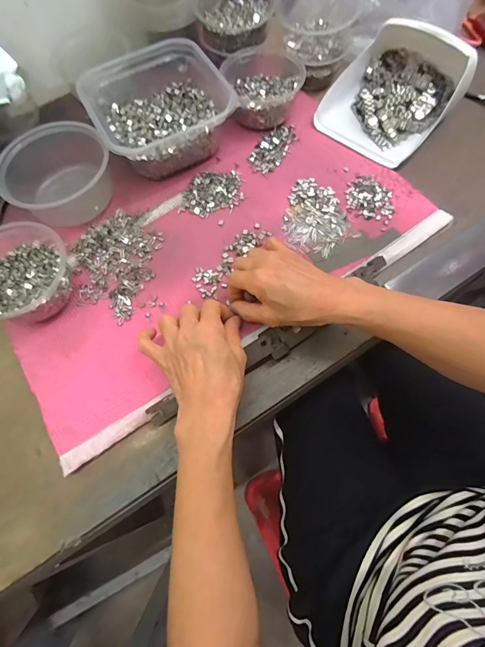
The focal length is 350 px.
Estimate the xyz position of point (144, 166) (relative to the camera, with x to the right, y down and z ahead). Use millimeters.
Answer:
(-129, -207, 467)

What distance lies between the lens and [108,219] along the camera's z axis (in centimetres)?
46.5

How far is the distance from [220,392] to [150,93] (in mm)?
467

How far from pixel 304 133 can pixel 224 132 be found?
0.115 metres

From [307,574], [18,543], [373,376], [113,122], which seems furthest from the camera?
[373,376]

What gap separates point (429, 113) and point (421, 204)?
0.520ft

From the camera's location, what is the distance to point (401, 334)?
0.329 m

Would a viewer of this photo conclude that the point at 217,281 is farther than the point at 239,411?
Yes

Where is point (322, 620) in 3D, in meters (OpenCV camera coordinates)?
(0.095, 0.350, 0.418)

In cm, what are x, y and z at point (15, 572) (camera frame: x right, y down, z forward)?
(-20.9, 22.9, 32.7)

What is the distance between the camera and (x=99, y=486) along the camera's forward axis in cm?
35.7

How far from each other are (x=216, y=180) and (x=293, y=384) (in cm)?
28.7

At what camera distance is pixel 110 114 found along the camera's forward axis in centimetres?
49.3

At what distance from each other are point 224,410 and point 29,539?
230 millimetres

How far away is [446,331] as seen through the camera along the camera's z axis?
0.317m

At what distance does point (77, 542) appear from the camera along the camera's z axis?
341 mm

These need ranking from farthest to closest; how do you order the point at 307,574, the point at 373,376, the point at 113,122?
the point at 373,376, the point at 113,122, the point at 307,574

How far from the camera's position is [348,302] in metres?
0.331

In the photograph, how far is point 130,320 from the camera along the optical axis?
413 millimetres

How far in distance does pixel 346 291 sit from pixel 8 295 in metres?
0.368

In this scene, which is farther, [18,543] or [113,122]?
[113,122]

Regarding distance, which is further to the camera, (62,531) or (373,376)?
(373,376)

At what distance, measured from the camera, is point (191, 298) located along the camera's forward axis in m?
0.420
